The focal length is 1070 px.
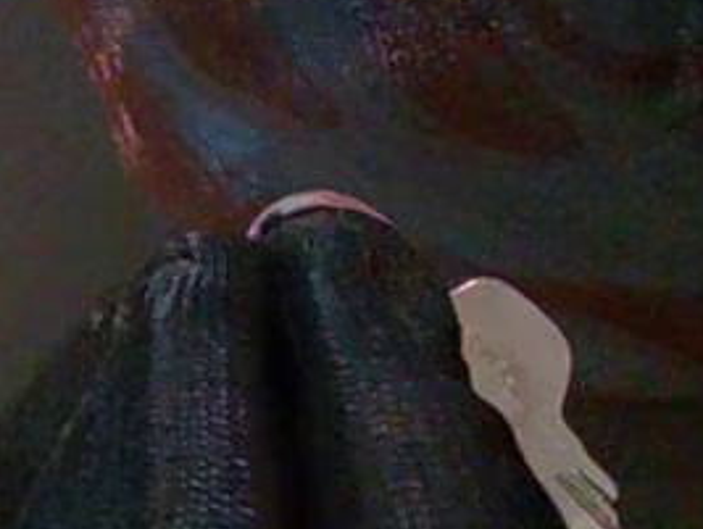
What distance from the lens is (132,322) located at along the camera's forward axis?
0.076 metres

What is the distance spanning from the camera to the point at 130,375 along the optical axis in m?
0.070

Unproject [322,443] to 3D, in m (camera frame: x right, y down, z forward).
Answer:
(-0.002, 0.011, 0.068)

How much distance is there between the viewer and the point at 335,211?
0.100 meters

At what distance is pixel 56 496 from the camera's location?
65 millimetres

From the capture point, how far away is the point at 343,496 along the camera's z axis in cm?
6.5

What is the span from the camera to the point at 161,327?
74 mm

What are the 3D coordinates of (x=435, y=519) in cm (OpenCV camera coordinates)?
(0.4, 1.4, 6.3)

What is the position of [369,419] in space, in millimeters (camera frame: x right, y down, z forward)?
(1, 10, 69)

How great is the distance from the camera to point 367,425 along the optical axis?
0.068 metres

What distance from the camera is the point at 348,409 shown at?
70 millimetres

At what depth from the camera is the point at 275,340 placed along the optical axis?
78mm
